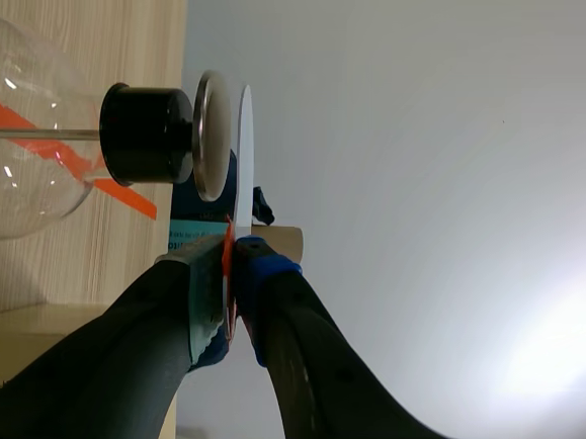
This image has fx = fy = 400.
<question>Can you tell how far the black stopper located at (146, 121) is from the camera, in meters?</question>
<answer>0.143 meters.</answer>
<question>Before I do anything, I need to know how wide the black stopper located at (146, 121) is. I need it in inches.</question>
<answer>1.3 inches.</answer>
